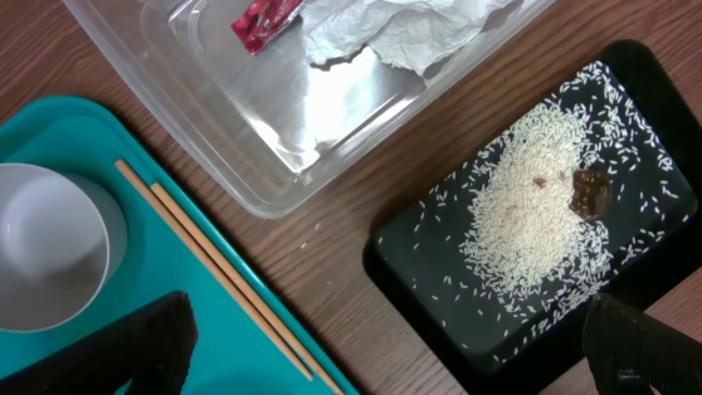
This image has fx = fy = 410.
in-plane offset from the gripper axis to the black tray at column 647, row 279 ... Right: 22 centimetres / down: 16 centimetres.
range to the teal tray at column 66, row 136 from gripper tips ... 34 centimetres.
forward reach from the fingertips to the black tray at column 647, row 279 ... 21 centimetres.
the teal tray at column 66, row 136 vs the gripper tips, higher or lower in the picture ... Higher.
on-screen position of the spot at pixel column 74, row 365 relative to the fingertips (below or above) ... Below.
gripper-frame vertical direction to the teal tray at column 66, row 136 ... Down.
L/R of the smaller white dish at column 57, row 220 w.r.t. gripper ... Left.
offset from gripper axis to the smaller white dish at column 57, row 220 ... Left: 26 centimetres / down: 10 centimetres.
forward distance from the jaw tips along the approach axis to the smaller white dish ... 20 centimetres.
